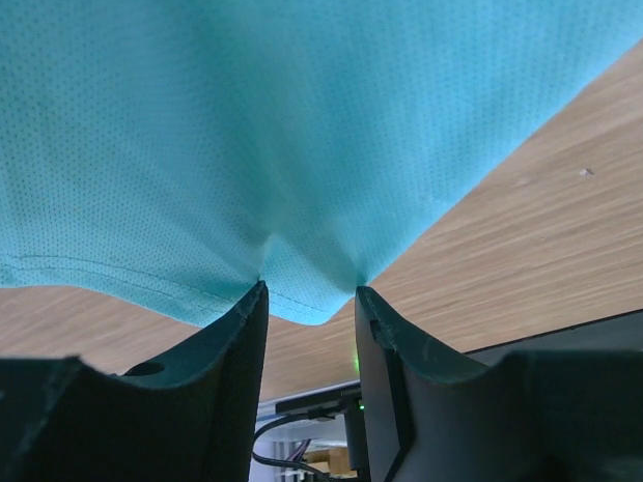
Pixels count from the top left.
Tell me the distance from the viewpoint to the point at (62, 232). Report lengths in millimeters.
~129 millimeters

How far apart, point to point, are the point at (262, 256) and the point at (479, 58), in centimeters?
~9.2 centimeters

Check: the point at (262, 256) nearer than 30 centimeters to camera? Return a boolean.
true

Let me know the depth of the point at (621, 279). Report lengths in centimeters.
~22.0 centimeters

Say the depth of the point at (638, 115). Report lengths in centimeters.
~11.3 centimeters

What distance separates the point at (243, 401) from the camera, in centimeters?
~9.3 centimeters

